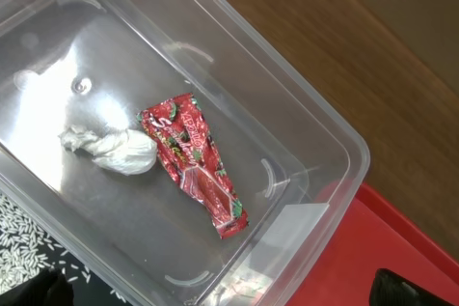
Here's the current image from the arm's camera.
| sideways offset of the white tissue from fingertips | 8cm left |
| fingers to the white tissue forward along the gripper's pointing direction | 16cm |
